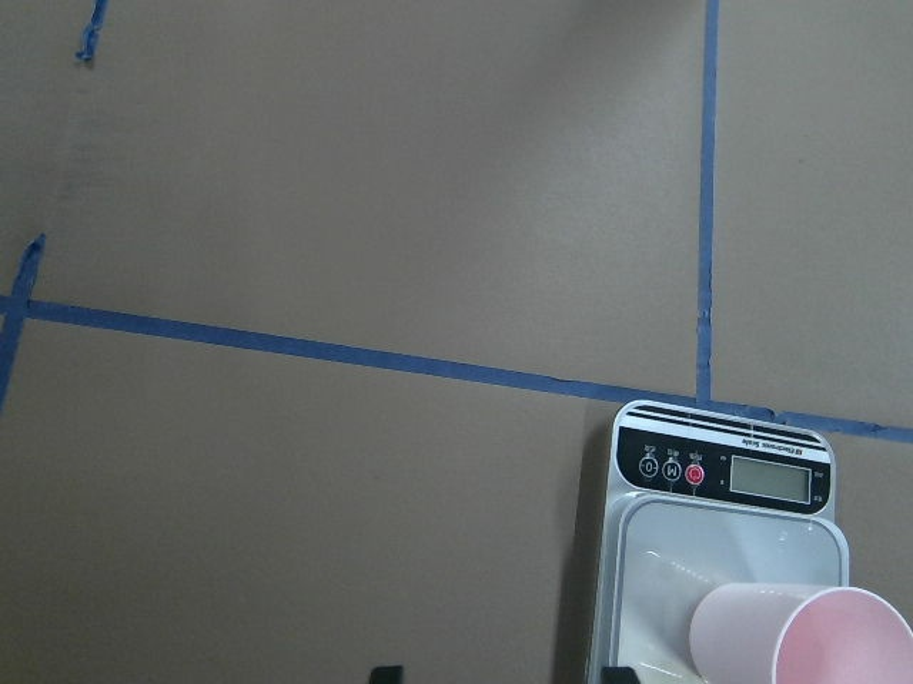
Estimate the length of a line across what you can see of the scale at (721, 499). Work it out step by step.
True size ≈ 14.6 cm
Edges: (602, 540), (848, 566)
Size in the image = √((848 − 602)² + (566 − 540)²) = 247 px
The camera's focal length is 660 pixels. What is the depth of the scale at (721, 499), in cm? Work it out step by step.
Depth = focal length × true size / size in the image = 660 × 14.6 / 247 = 39.0 cm
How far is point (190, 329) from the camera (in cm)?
36.9
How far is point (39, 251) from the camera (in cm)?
36.0
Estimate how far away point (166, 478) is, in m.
0.352
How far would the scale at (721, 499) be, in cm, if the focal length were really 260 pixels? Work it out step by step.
Depth = focal length × true size / size in the image = 260 × 14.6 / 247 = 15.4 cm
